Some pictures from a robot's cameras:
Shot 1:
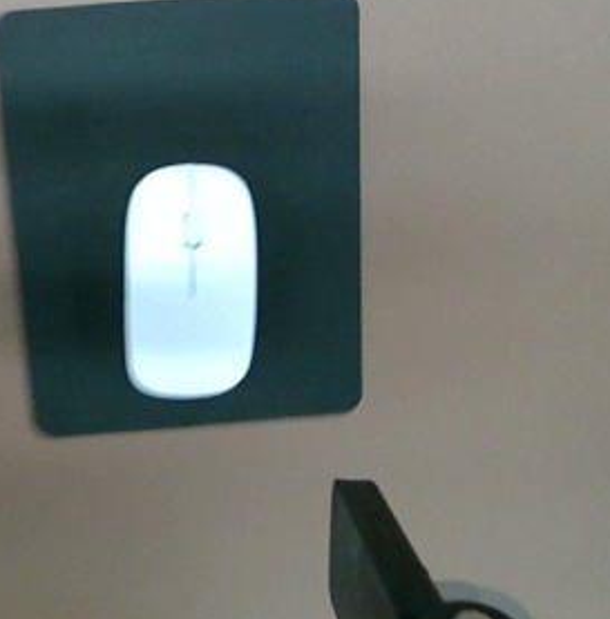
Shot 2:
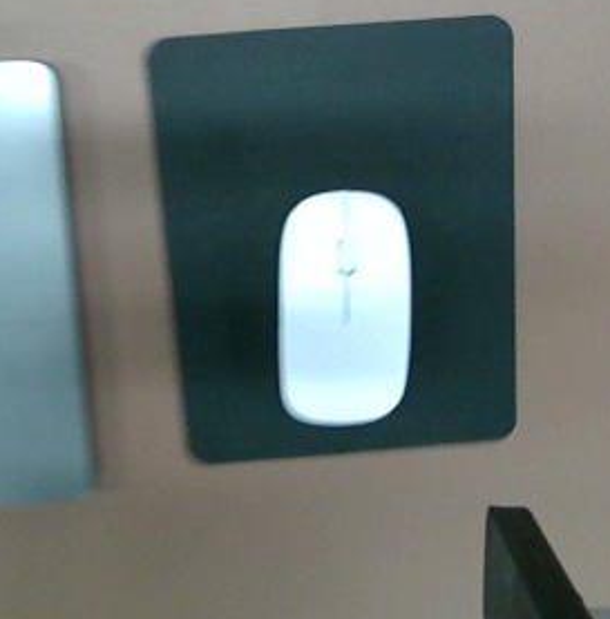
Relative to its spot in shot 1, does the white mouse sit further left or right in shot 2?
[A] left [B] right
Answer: B
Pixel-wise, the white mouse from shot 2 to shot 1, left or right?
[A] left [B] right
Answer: A
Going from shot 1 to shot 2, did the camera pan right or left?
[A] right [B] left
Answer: B
